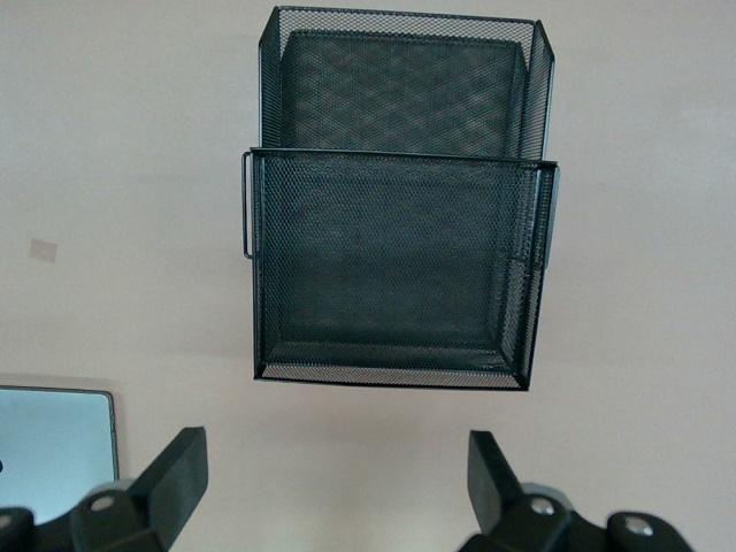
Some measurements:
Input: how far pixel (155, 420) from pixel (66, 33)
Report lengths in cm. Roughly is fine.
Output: Looks like 46 centimeters.
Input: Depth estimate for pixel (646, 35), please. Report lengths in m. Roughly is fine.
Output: 0.48 meters.
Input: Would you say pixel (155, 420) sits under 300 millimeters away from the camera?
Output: No.
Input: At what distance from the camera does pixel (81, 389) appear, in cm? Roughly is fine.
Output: The camera is 56 centimeters from pixel (81, 389).
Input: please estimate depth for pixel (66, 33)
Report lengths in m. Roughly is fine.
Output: Close to 0.48 meters.
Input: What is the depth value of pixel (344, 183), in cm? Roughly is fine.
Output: About 51 centimeters.
